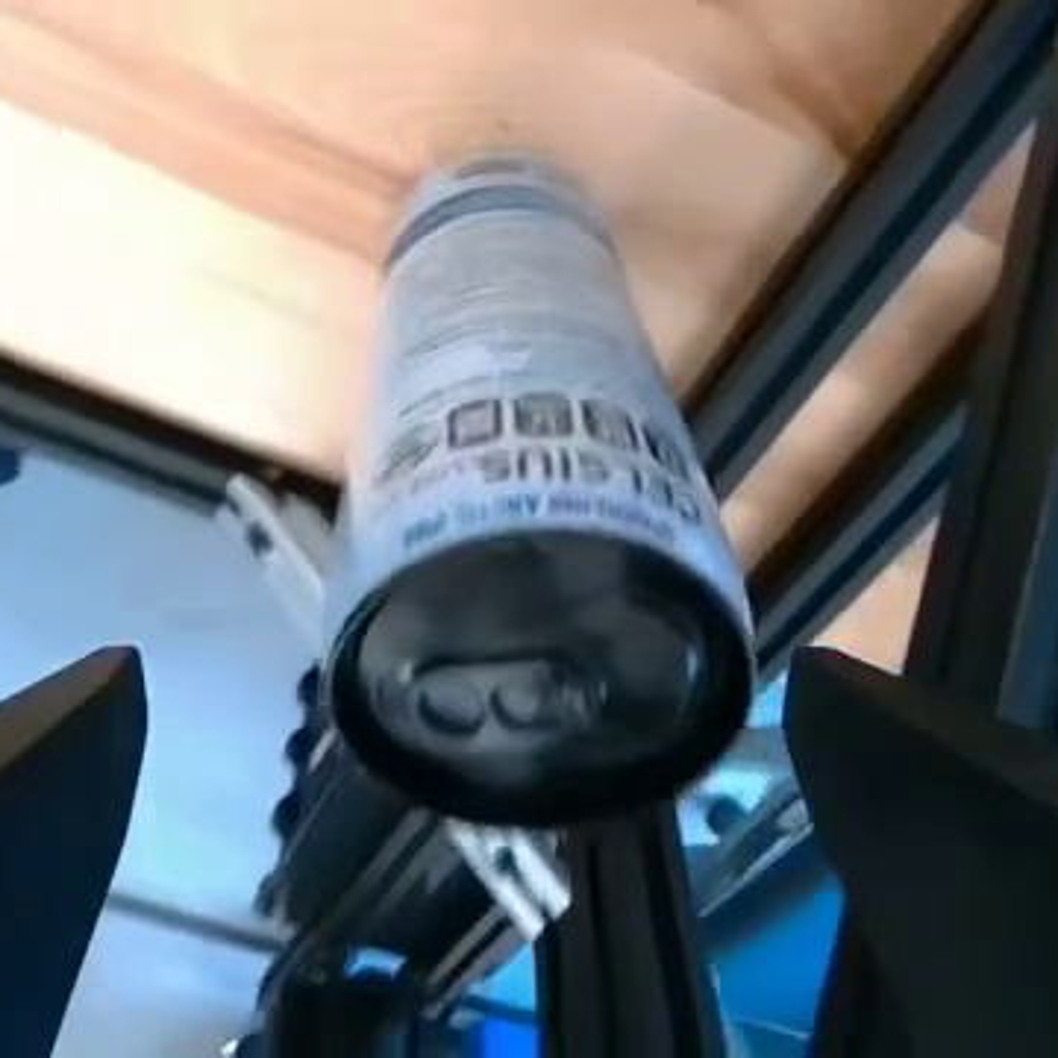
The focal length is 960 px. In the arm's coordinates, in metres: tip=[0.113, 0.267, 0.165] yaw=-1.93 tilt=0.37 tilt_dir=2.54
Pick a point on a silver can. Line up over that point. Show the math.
Silver can: pixel (521, 471)
Where the gripper would land: (486, 586)
Error right in the image ≈ 0.003 m
Error up in the image ≈ 0.009 m
Image right, in the arm's axes = (cos(yaw), sin(yaw)) = (cos(-1.93), sin(-1.93)) = (-0.352, -0.936)
Image up, in the arm's axes = (-sin(yaw), cos(yaw)) = (0.936, -0.352)
Move = error right × image right + error up × image up = 0.003 × (-0.352, -0.936) + 0.009 × (0.936, -0.352) = (0.007, -0.006) m
Target = tip + move = (0.113, 0.267) + (0.007, -0.006) = (0.120, 0.261) m
Length of the move = √(0.007² + (-0.006)²) = 0.009 m
Lined up to begin with (within 0.02 m)? 0.009 < 0.02, so yes
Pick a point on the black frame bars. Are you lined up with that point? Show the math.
Black frame bars: pixel (1053, 383)
Where the gripper would land: (486, 586)
Error right in the image ≈ 0.085 m
Error up in the image ≈ 0.007 m
Image right, in the arm's axes = (cos(yaw), sin(yaw)) = (cos(-1.93), sin(-1.93)) = (-0.352, -0.936)
Image up, in the arm's axes = (-sin(yaw), cos(yaw)) = (0.936, -0.352)
Move = error right × image right + error up × image up = 0.085 × (-0.352, -0.936) + 0.007 × (0.936, -0.352) = (-0.023, -0.082) m
Target = tip + move = (0.113, 0.267) + (-0.023, -0.082) = (0.090, 0.185) m
Length of the move = √((-0.023)² + (-0.082)²) = 0.085 m
Lined up (within 0.02 m)? 0.085 ≥ 0.02, so no
